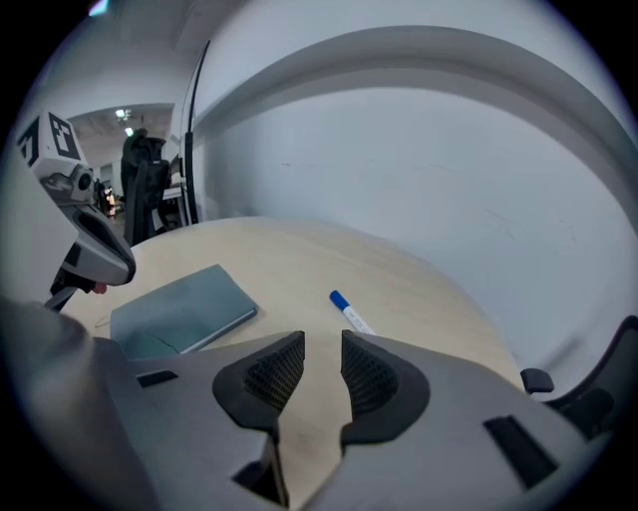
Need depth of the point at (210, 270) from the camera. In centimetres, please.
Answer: 24.7
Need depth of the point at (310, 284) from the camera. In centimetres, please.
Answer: 27.7
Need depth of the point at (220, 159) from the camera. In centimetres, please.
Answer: 114.0
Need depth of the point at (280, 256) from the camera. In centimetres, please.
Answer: 35.1
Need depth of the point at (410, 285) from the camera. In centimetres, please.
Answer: 31.5
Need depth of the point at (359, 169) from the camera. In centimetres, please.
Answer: 53.9
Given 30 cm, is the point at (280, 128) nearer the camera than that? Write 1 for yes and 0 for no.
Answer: 0
